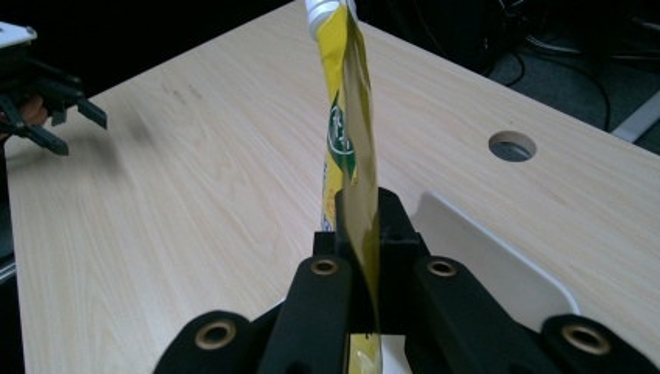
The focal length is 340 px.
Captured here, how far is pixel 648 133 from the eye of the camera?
1210 mm

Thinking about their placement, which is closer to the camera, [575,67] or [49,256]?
[49,256]

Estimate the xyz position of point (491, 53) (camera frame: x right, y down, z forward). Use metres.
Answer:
(0.713, -0.589, 1.474)

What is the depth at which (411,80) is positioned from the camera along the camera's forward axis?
1.548 feet

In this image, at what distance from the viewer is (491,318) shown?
2.23 inches

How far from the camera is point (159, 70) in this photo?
60.9cm

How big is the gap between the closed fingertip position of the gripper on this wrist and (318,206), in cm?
25.3

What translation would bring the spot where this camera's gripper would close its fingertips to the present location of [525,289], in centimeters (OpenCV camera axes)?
(11.6, 5.6, 10.0)

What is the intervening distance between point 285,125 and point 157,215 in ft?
0.64

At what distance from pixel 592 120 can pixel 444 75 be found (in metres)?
1.16

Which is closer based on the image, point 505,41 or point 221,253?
point 221,253

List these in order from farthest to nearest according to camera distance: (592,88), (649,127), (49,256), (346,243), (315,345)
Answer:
1. (592,88)
2. (649,127)
3. (49,256)
4. (346,243)
5. (315,345)

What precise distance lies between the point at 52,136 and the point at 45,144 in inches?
0.43

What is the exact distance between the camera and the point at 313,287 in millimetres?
66

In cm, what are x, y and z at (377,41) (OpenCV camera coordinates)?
(7.9, -23.9, 54.8)

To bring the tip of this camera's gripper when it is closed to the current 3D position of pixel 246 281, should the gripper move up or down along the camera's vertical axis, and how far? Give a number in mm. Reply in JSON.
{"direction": "down", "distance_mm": 82}

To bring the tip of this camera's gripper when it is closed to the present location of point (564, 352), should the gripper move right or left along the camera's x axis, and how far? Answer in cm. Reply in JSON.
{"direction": "right", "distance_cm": 2.7}

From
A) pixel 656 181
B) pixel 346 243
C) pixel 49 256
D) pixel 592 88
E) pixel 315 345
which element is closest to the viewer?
pixel 315 345

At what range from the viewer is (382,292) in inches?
3.23

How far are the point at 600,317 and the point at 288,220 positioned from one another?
28.0cm

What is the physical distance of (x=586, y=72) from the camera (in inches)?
56.16

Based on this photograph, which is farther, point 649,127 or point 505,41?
point 505,41

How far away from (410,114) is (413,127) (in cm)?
2.3

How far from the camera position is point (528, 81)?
4.759 feet

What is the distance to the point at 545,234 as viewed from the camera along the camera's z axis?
306 millimetres

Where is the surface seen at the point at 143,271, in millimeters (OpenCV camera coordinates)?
(-193, 87, 350)

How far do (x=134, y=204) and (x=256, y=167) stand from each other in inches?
6.11
